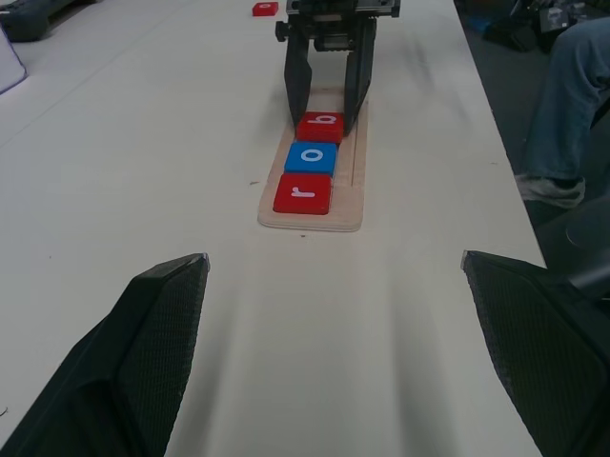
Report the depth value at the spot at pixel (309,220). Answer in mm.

Approximately 209 millimeters.

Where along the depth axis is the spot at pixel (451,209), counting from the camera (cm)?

Close to 21.3 centimeters.

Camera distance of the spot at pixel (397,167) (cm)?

Close to 24.2 centimeters.

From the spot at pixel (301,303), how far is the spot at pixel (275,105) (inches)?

7.2 inches

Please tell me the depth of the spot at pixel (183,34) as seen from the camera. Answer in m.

The spot at pixel (183,34) sits about 0.434 meters away.

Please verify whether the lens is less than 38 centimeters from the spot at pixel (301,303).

yes

